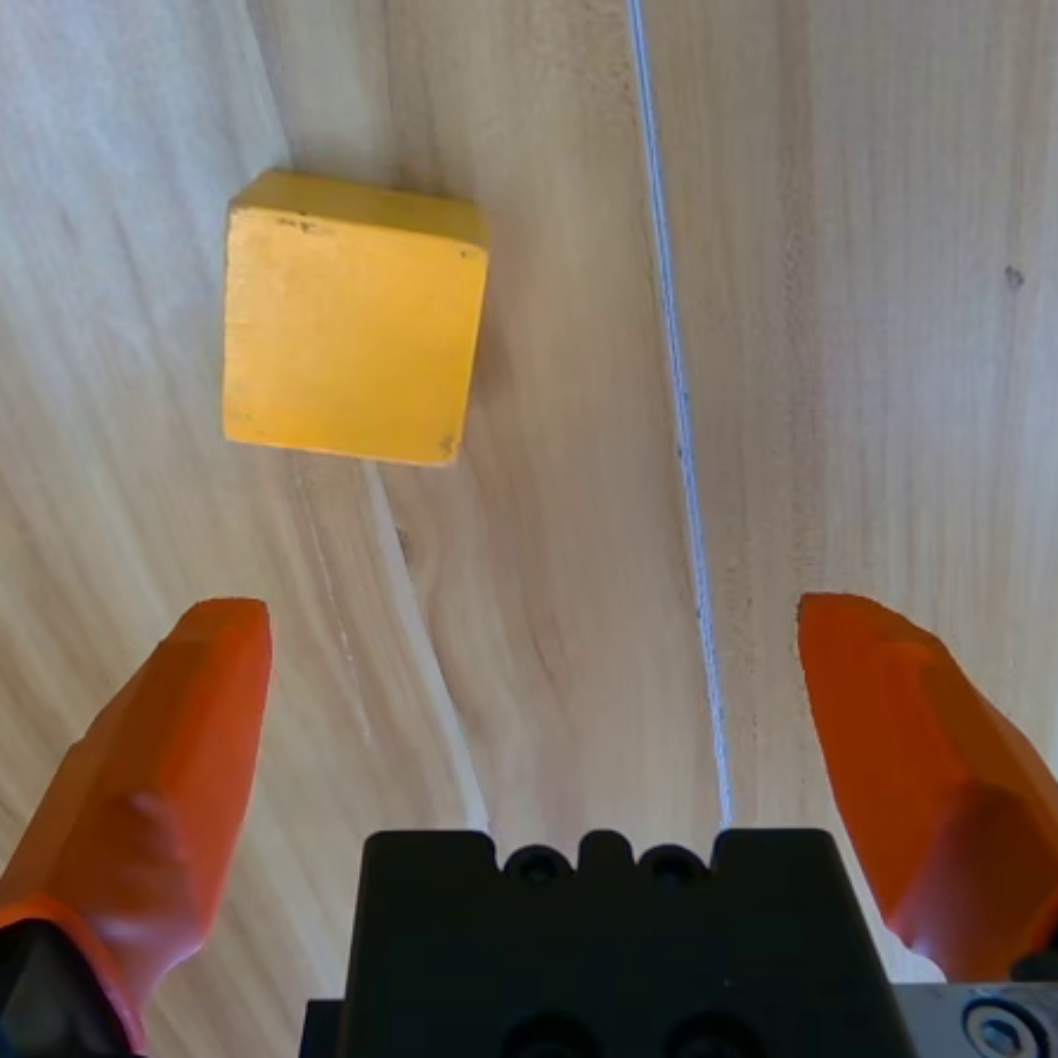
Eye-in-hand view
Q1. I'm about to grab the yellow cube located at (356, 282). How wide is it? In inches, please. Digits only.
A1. 1.5

